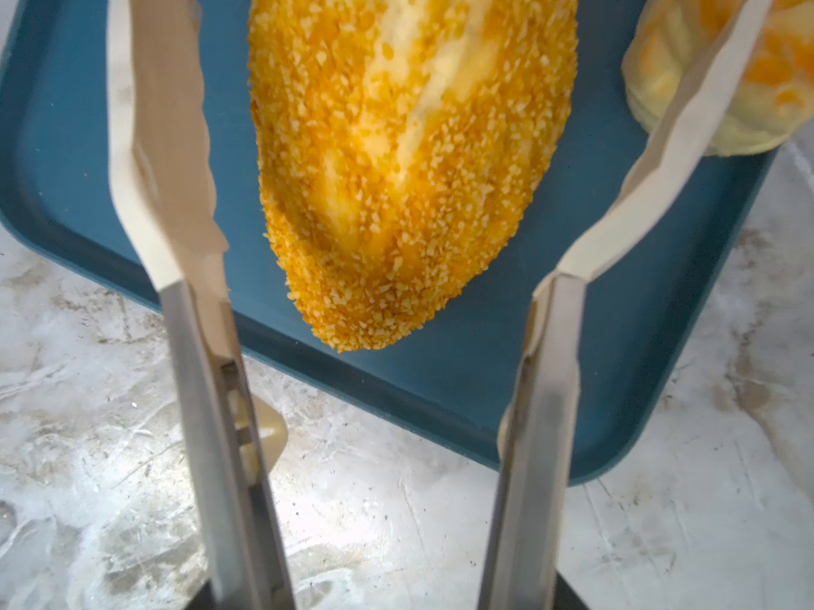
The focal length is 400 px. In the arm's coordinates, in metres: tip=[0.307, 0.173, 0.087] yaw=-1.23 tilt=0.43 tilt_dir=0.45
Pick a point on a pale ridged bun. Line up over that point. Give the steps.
Pale ridged bun: at (788, 59)
Spot straight below the gripper: (389, 452)
Error right in the picture ≈ 0.109 m
Error up in the picture ≈ 0.117 m
Picture right, in the arm's axes = (cos(yaw), sin(yaw)) = (cos(-1.23), sin(-1.23)) = (0.334, -0.942)
Picture up, in the arm's axes = (-sin(yaw), cos(yaw)) = (0.942, 0.334)
Move = error right × picture right + error up × picture up = 0.109 × (0.334, -0.942) + 0.117 × (0.942, 0.334) = (0.147, -0.064) m
New position = tip + move = (0.307, 0.173) + (0.147, -0.064) = (0.454, 0.109) m
Distance to move = √(0.147² + (-0.064)²) = 0.160 m
Lined up to begin with (within 0.02 m)? 0.160 ≥ 0.02, so no
